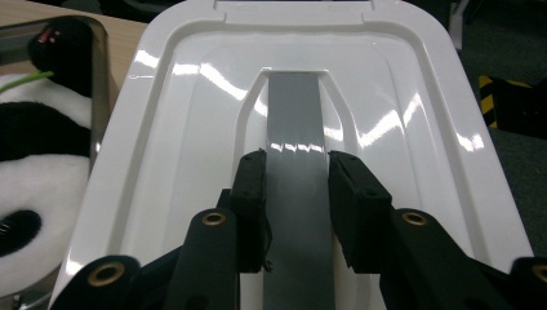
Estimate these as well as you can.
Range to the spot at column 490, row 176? 103 mm.
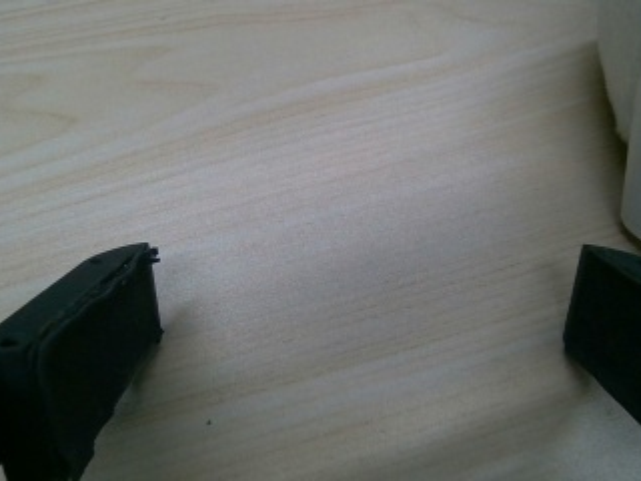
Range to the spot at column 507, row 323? 107 mm.
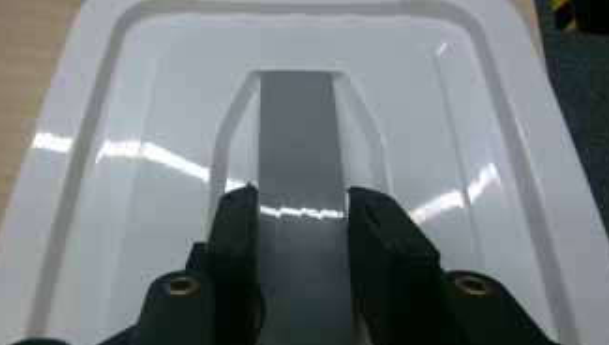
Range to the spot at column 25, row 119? 168 mm.
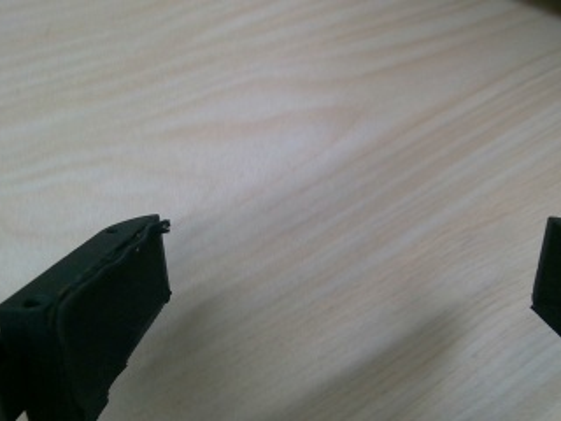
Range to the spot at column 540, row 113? 145 mm.
